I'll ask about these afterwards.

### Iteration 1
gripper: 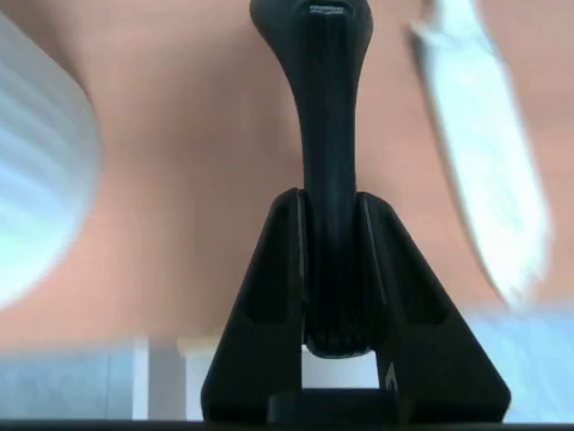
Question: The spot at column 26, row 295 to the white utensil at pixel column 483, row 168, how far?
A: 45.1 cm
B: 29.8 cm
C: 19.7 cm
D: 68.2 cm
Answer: B

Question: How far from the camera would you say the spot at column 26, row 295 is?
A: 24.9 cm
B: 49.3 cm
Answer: A

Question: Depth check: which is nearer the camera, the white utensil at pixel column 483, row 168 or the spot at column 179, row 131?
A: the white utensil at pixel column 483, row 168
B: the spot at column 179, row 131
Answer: A

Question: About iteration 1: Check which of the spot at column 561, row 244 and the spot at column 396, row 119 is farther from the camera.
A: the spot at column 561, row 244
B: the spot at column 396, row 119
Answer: B


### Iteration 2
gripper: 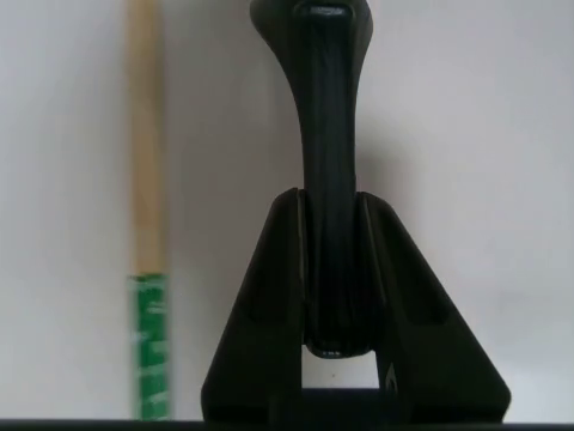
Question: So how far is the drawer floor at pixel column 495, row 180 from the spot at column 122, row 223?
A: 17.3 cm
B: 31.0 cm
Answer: A


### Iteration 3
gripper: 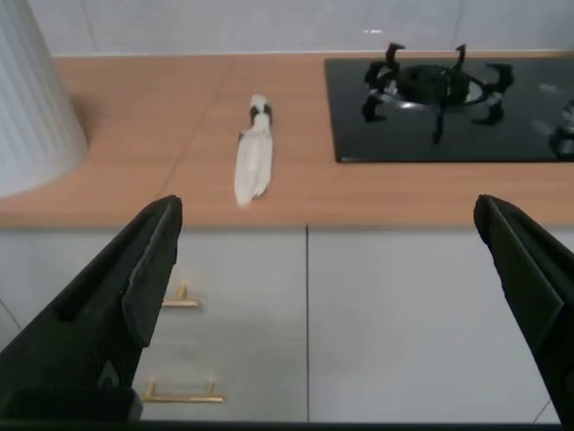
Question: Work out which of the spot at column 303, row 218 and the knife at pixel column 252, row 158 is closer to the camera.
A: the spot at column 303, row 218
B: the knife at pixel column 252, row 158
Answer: A


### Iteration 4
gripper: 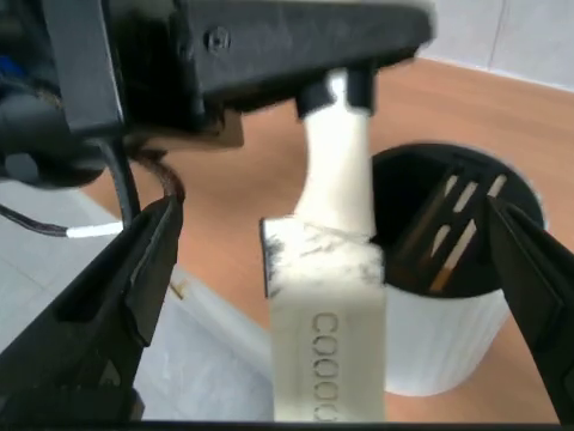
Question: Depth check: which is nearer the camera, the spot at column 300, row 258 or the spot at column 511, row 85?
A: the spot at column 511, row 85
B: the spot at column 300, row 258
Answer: B

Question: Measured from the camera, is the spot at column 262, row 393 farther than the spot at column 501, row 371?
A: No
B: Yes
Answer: B

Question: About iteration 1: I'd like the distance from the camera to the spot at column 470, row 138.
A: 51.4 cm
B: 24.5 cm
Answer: B

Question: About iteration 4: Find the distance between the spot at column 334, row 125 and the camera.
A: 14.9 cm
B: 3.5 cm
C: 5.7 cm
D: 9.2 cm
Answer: A


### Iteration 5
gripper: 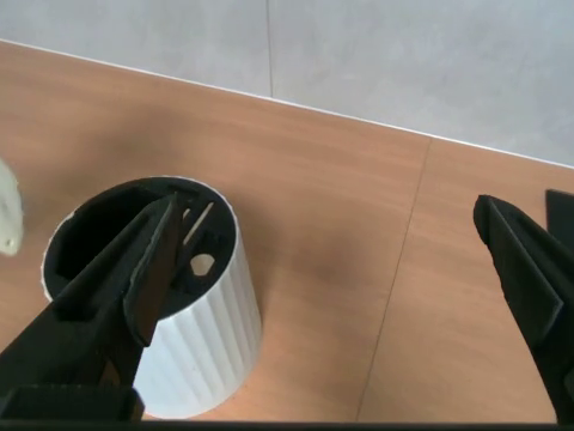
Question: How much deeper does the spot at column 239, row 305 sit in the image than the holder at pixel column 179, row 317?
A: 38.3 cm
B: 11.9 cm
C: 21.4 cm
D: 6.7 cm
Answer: D

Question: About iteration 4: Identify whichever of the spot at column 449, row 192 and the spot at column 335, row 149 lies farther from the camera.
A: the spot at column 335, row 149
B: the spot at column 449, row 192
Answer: B


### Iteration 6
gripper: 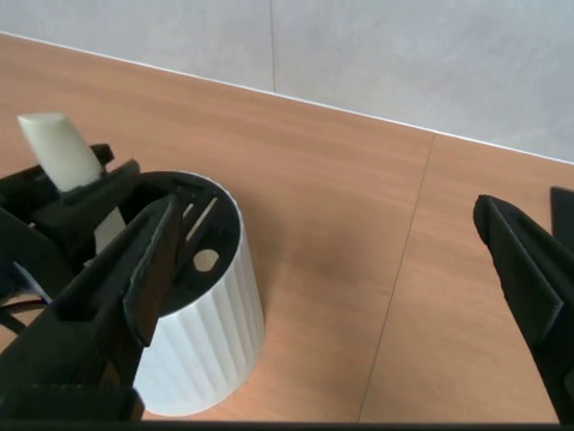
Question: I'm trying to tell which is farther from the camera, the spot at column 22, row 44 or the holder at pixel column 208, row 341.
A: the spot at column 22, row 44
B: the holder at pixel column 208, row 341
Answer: A

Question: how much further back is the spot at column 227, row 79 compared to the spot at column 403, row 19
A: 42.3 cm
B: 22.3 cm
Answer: B

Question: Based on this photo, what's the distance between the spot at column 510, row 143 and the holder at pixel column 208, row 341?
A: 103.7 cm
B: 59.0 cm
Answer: B

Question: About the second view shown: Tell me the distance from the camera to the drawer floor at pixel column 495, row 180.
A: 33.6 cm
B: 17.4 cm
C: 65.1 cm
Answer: B

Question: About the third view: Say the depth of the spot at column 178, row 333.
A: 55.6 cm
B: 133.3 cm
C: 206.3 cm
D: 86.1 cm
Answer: A

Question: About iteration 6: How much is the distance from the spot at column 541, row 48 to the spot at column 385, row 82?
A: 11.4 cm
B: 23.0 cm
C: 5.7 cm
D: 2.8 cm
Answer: B

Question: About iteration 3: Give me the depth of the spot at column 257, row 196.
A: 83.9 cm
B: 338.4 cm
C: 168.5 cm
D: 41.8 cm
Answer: D

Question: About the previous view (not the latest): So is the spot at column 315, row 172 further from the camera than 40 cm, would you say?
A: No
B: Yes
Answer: B

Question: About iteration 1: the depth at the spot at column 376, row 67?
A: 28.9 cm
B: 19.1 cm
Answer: A

